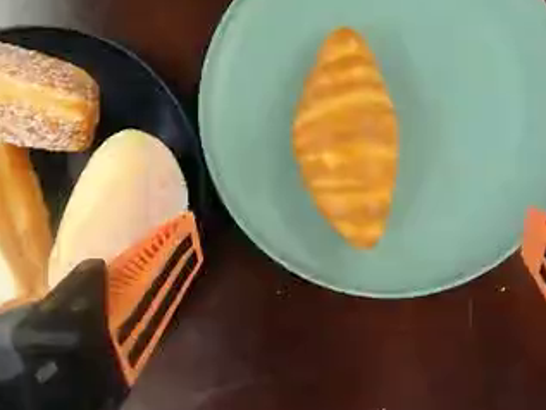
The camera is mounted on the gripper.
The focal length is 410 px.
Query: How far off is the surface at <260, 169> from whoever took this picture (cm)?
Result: Maybe 29.5 centimetres.
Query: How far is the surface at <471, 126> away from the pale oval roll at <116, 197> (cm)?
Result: Approximately 23.1 centimetres.
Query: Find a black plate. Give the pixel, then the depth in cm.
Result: <166, 109>, 31.0 centimetres
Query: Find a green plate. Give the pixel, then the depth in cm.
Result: <491, 64>, 25.4 centimetres
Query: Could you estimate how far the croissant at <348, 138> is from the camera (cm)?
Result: The croissant at <348, 138> sits about 24.2 centimetres away.
